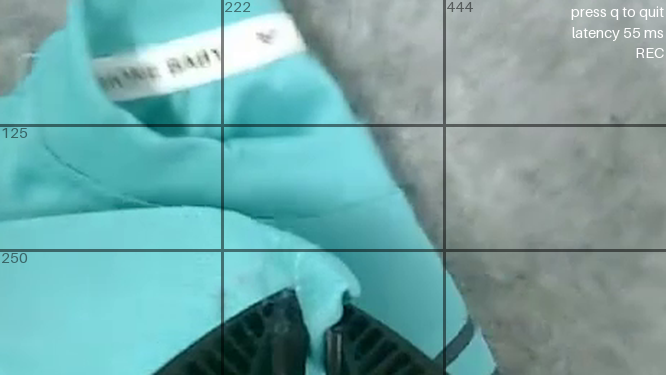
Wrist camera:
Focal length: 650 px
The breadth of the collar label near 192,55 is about 0.5 in.
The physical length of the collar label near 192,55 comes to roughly 2.0 in.
